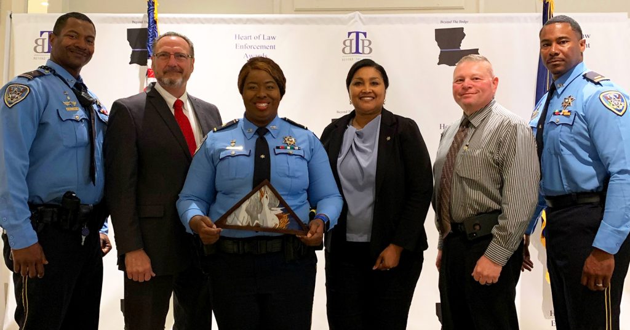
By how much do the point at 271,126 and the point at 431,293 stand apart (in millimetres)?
2365

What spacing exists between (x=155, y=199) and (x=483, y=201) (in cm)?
154

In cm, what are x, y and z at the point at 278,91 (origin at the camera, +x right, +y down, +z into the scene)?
(-16, -33, 221)

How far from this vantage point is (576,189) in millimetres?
2371

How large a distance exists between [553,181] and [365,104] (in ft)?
3.27

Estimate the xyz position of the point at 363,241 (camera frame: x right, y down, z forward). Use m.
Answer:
(0.24, 0.37, 2.42)

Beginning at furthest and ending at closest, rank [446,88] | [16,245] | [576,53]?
[446,88]
[576,53]
[16,245]

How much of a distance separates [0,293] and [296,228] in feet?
11.1

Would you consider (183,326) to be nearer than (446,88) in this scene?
Yes

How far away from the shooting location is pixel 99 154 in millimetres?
2482

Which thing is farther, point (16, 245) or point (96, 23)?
point (96, 23)

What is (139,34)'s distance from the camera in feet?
13.1

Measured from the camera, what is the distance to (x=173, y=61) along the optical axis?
2.49 m

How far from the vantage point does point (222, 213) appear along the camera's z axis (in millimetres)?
2111

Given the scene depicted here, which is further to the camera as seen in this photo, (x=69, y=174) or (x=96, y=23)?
(x=96, y=23)

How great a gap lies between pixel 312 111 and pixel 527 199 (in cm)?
209

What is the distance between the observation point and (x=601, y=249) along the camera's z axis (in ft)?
7.23

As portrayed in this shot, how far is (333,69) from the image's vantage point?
3.99 metres

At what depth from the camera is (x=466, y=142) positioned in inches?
96.7

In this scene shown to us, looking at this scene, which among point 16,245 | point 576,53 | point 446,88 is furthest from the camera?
point 446,88

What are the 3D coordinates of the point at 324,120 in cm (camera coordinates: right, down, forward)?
(8, -36, 399)

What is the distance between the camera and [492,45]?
3947 mm

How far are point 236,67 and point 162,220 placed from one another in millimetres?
1965
